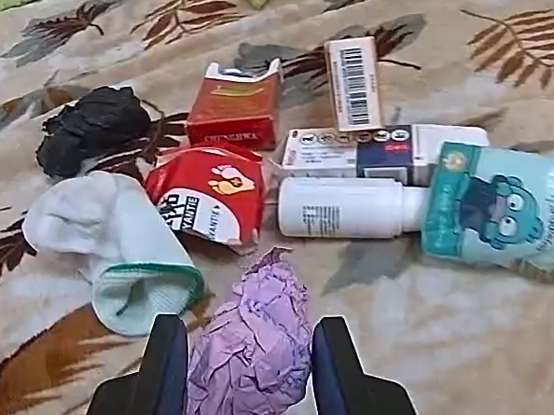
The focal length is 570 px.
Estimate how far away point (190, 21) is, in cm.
55.2
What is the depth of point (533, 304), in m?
0.223
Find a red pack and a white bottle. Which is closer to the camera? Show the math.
Red pack: pixel (236, 106), depth ≈ 36.9 cm
White bottle: pixel (329, 207), depth ≈ 27.4 cm
Comparison: 27.4 < 36.9
Closer: white bottle
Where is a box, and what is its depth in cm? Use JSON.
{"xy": [402, 153], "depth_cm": 28.2}
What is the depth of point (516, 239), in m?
0.226
